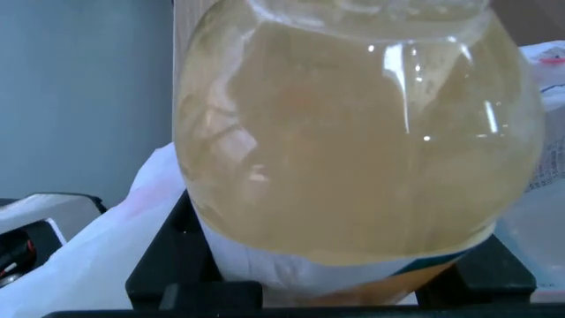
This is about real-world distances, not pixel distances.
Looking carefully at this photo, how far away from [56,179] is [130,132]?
265mm

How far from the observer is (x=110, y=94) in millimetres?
1062

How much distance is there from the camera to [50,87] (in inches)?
41.85

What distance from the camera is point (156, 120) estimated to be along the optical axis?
1.03m

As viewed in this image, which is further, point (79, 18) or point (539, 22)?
point (79, 18)

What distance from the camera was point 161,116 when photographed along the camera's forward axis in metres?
1.03

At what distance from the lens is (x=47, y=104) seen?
1.03m

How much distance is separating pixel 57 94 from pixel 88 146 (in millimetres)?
272

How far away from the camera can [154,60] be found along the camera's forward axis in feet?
3.74

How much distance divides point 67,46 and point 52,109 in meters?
0.31

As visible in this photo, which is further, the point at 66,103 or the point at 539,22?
the point at 66,103

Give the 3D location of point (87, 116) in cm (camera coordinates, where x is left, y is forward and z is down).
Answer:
(69.3, 101.8, -15.0)

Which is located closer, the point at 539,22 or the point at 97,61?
the point at 539,22

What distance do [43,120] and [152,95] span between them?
1.241 feet

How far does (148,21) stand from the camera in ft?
4.03

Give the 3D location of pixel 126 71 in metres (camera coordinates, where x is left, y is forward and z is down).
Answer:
(0.603, 1.109, -0.335)

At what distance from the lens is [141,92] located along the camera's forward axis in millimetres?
1073

